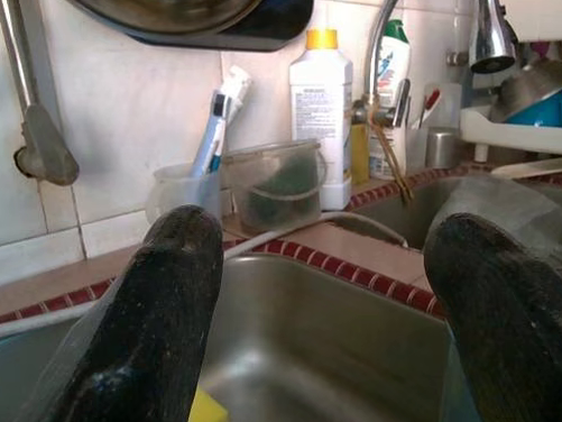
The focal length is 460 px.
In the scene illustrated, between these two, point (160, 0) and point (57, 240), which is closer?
point (160, 0)

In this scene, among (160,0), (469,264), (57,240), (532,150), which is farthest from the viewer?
(532,150)

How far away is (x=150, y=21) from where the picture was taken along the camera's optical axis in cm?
42.5

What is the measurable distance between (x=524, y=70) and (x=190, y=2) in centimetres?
67.8

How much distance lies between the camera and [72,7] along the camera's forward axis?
1.357 ft

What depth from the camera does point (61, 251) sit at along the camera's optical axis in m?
0.453

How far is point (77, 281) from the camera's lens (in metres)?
0.428

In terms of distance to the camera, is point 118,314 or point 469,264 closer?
point 118,314

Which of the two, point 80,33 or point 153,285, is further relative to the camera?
point 80,33

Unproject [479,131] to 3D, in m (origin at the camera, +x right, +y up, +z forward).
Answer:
(0.356, 0.142, 0.792)

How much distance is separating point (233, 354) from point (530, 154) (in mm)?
625

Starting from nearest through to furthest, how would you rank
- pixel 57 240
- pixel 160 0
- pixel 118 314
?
pixel 118 314, pixel 160 0, pixel 57 240

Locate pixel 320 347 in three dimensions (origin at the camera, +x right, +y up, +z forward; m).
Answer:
(0.041, -0.142, 0.470)

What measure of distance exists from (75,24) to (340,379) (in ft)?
1.407

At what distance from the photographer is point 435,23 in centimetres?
82.8

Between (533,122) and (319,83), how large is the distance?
46.7cm

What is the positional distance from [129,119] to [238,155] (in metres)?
0.119

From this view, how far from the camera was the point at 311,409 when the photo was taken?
0.459 meters

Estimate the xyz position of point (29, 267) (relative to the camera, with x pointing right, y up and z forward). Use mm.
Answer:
(-239, -54, 435)

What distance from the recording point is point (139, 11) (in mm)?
412

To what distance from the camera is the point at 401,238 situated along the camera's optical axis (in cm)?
71.1

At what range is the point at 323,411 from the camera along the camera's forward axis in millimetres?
453

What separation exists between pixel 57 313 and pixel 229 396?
0.664ft
